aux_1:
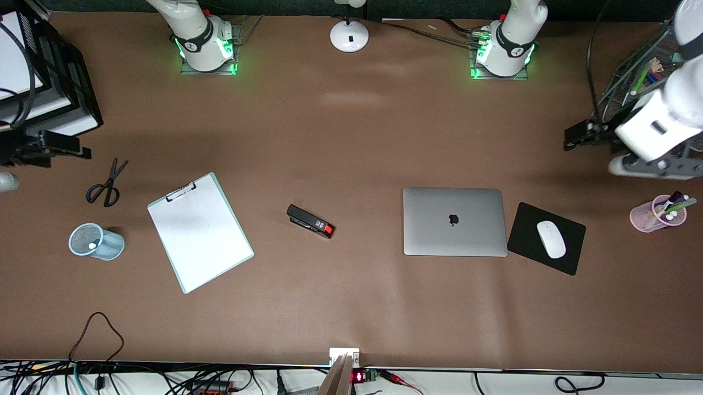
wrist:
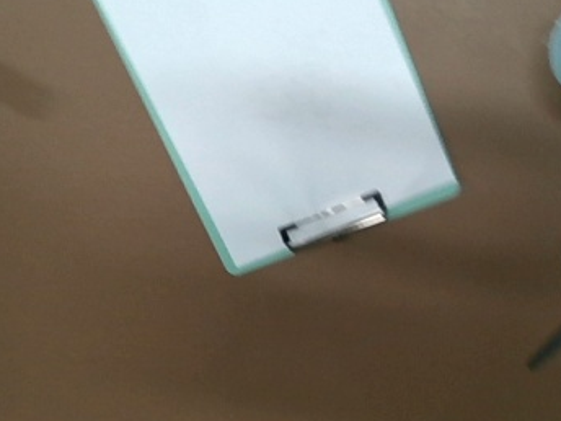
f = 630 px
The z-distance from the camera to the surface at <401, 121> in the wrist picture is five hundred sixteen millimetres.
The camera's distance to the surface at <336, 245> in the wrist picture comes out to five hundred sixty millimetres.
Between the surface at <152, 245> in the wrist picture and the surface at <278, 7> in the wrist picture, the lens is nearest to the surface at <278, 7> in the wrist picture.
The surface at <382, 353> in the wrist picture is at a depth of five hundred eighty-one millimetres.
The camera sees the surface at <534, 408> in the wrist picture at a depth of five hundred sixty-seven millimetres.
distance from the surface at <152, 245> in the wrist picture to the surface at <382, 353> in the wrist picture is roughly two hundred thirty-seven millimetres
